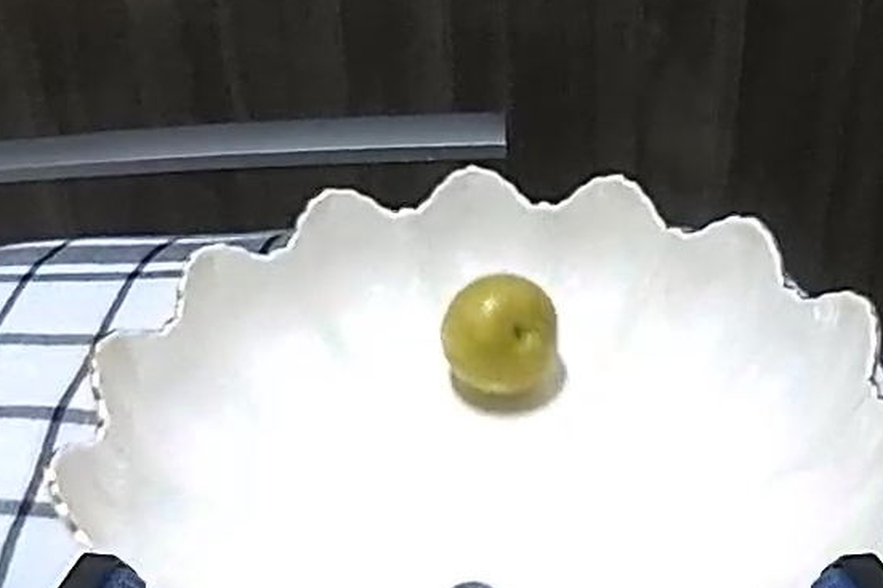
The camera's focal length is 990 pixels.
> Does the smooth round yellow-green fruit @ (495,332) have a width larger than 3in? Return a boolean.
False
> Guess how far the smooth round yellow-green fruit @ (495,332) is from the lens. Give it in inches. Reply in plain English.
Maybe 15.0in.
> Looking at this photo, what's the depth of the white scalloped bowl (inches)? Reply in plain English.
14.8in or so.
